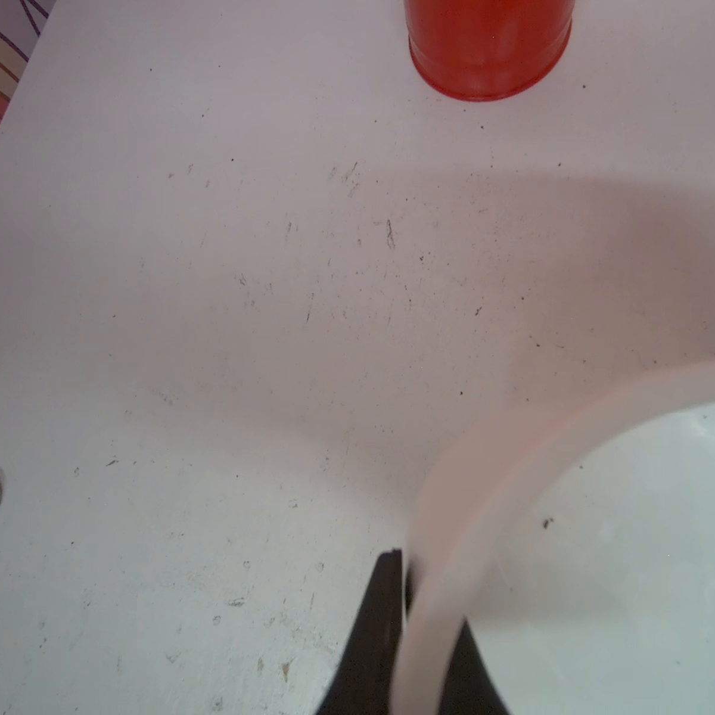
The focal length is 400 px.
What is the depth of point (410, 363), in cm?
19.6
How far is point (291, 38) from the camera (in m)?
0.26
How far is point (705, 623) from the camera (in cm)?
13.7
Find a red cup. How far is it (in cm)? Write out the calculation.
Position in the image: (485, 46)
Opposite edges: (410, 50), (563, 50)
Apparent size = 563 - 410 = 153 px
True size ≈ 8.2 cm
Distance = focal length · true size / apparent size = 400 · 8.2 / 153 = 21.4 cm
